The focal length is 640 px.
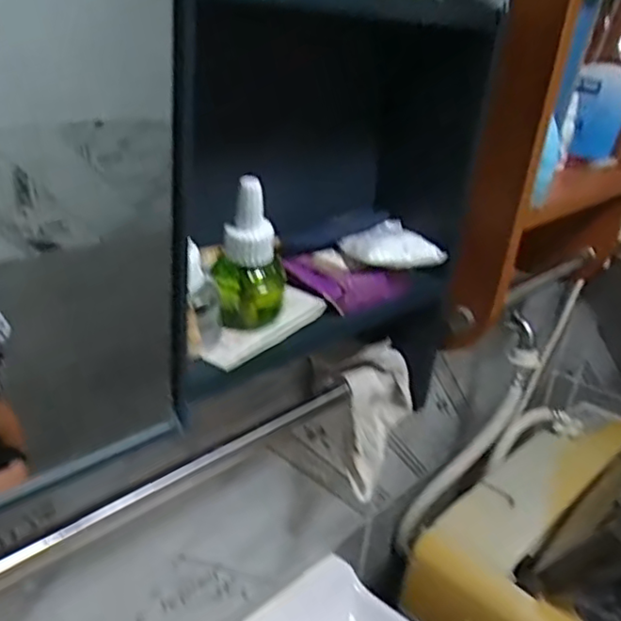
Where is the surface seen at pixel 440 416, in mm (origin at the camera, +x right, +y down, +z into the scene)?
(179, 146, 869)

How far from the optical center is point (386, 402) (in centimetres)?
57.1

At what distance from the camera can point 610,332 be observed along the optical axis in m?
1.102

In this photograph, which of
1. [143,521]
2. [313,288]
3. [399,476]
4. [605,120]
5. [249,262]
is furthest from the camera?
[399,476]

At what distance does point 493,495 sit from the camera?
82.5 centimetres

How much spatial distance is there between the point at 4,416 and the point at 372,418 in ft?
1.230

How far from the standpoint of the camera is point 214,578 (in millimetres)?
582

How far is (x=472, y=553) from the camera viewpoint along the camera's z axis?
0.819 m

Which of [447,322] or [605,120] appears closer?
[447,322]

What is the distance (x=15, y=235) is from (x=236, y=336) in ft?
4.097

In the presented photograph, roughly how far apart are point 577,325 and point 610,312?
0.220 ft

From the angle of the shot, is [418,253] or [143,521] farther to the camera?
[143,521]

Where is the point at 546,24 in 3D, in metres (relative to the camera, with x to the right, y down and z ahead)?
(0.161, -0.193, 0.443)

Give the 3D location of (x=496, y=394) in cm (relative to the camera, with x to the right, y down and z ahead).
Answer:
(27.7, 12.6, 94.2)

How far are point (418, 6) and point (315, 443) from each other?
0.400m

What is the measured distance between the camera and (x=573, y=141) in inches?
26.03

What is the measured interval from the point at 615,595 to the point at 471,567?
0.617 meters

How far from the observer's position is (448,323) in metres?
0.540

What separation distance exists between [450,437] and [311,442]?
34.6 centimetres

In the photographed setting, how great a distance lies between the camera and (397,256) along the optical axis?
449mm

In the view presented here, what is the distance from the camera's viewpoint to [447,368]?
2.734 ft

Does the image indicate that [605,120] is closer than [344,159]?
No

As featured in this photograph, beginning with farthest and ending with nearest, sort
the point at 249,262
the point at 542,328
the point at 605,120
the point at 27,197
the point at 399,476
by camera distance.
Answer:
the point at 27,197 → the point at 542,328 → the point at 399,476 → the point at 605,120 → the point at 249,262
